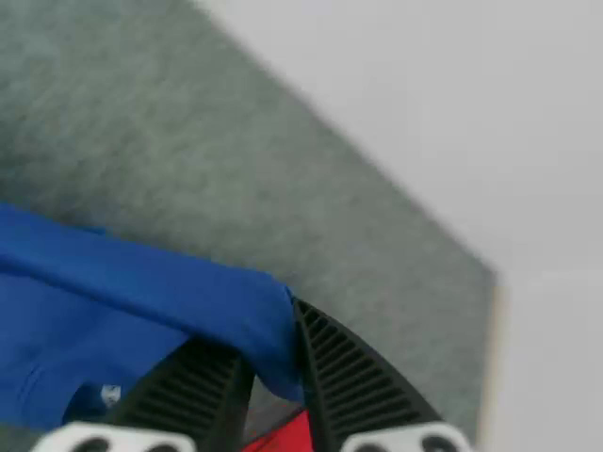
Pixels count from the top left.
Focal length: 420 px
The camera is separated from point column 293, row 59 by 37.4 centimeters.
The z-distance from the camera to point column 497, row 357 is 45.5 centimeters.
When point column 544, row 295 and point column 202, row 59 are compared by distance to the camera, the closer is point column 202, row 59.
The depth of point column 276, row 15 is 34.5 centimeters.
